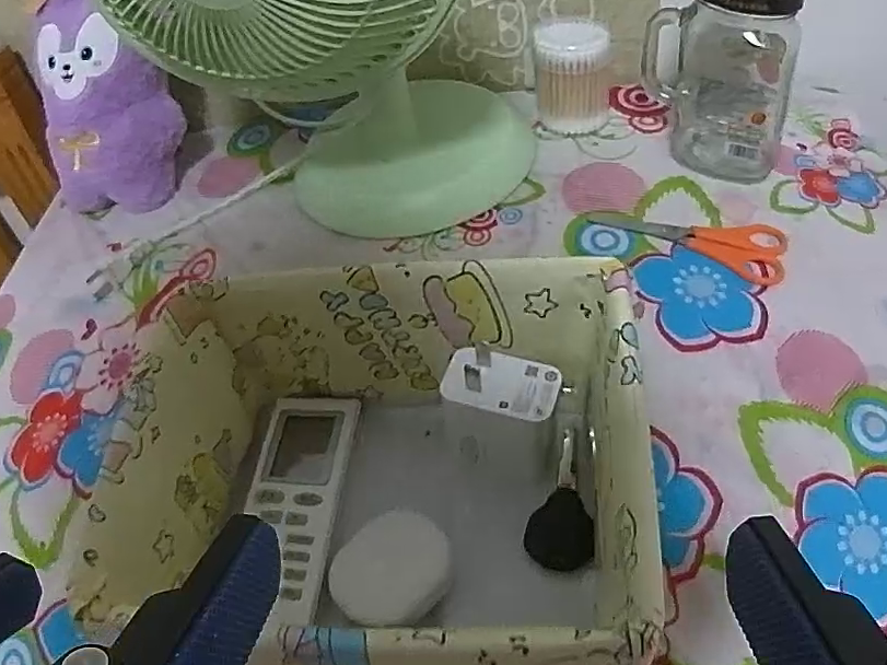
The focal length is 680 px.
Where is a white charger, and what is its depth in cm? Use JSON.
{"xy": [503, 386], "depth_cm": 27.2}
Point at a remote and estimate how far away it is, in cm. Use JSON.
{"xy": [302, 466], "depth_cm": 29.7}
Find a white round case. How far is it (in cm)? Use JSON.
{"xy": [391, 570], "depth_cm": 26.1}
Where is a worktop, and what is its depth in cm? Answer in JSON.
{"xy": [855, 363], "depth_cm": 33.6}
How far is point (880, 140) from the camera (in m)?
0.57
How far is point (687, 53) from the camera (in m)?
0.38
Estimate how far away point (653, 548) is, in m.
0.19
